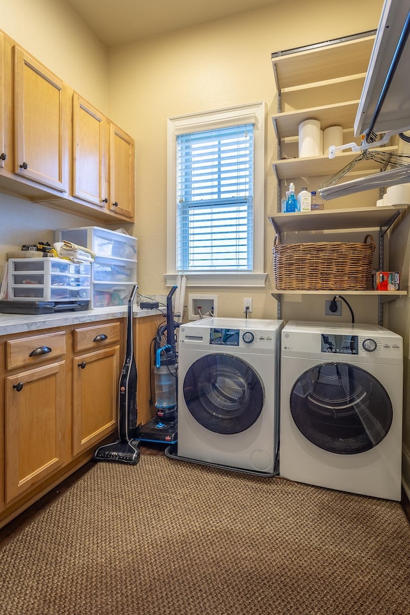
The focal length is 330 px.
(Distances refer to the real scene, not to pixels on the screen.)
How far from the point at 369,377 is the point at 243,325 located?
2.50 ft

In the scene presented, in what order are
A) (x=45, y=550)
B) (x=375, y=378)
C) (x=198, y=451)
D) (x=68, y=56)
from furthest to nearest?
(x=68, y=56)
(x=198, y=451)
(x=375, y=378)
(x=45, y=550)

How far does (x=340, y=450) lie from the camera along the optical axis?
1.74 metres

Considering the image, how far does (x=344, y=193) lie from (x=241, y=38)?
208cm

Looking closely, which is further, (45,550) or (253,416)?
(253,416)

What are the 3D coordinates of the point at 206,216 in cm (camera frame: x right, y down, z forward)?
(1, -76, 277)

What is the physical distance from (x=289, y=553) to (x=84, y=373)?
1.32m

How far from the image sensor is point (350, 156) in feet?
6.98

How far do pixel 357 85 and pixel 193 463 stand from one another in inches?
107

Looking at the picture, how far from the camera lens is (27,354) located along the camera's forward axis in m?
1.49

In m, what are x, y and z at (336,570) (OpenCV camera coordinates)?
(0.51, 1.02, 1.29)

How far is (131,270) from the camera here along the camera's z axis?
2.84 metres

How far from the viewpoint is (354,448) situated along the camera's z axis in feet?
5.63

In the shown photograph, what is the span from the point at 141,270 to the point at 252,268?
978 mm

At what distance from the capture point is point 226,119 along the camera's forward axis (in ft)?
8.68

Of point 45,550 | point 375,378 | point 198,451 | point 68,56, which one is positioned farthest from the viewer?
point 68,56

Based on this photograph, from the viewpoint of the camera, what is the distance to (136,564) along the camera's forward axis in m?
1.30

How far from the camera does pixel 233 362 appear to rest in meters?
1.94

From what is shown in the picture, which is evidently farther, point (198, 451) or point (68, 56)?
point (68, 56)

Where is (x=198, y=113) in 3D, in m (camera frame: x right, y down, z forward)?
(-0.05, -1.58, 2.72)

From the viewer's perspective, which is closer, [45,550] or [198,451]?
[45,550]

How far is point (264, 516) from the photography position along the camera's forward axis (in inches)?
62.5

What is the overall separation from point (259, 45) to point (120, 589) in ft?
11.1
